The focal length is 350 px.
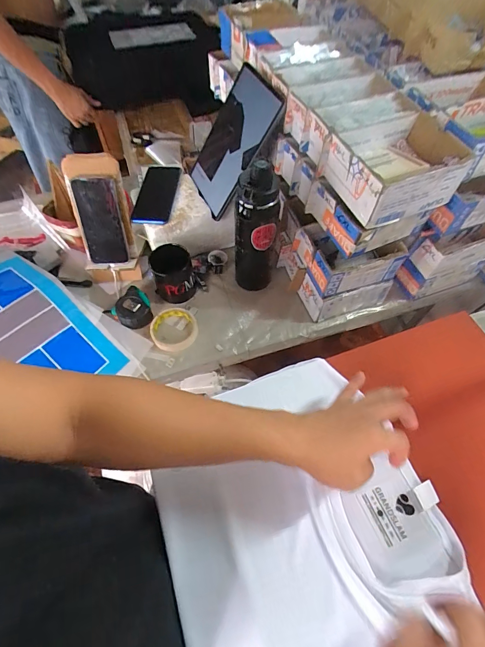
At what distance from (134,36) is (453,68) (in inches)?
51.06

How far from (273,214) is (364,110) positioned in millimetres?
221

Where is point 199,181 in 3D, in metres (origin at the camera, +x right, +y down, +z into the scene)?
(-0.095, -0.316, 0.776)

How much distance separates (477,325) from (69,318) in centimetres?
73.2

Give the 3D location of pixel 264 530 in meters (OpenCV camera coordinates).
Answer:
(0.026, 0.247, 0.416)

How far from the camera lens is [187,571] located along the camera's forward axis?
39.9 cm

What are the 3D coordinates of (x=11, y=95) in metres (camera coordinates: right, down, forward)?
(-0.726, -0.717, 1.097)

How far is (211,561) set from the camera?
15.91 inches

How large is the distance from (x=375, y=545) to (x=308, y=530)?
0.08 metres

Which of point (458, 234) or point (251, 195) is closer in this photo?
point (251, 195)

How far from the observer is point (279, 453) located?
1.142ft

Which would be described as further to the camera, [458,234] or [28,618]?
[458,234]

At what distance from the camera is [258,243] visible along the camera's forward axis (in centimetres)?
64.6

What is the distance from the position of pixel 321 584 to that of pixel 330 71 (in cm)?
76.5

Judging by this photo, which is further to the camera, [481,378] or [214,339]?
[214,339]

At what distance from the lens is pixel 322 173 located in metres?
0.57

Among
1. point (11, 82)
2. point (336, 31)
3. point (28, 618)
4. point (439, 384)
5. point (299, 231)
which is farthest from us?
point (11, 82)

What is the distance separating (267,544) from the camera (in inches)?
16.17

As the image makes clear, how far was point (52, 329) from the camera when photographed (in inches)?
27.05

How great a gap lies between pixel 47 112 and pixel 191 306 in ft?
3.17

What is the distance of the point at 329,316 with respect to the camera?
729mm

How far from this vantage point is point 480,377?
0.51 metres

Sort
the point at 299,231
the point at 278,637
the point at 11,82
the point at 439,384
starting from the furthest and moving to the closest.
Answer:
the point at 11,82 → the point at 299,231 → the point at 439,384 → the point at 278,637
